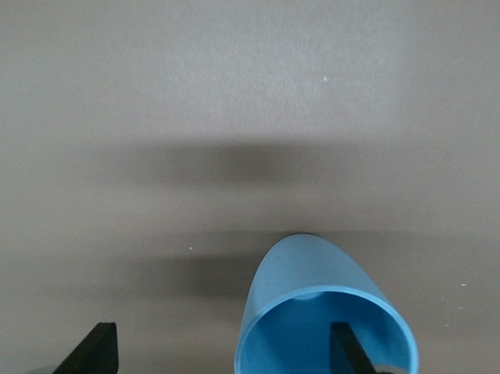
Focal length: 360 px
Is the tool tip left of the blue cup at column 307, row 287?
Yep.
